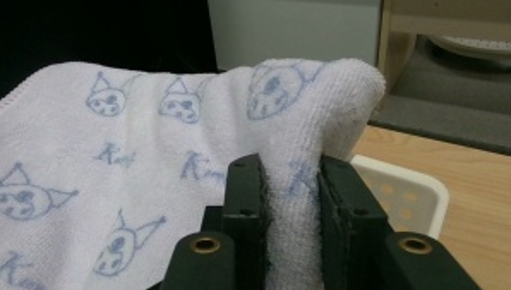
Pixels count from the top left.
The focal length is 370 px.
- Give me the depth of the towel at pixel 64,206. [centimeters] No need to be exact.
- Approximately 11 centimeters.
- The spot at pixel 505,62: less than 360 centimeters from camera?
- yes
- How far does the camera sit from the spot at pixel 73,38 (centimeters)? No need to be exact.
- The spot at pixel 73,38 sits about 94 centimeters away.
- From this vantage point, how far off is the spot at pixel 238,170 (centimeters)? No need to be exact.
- It's about 9 centimeters away.
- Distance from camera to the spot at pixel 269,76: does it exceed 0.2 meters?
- no
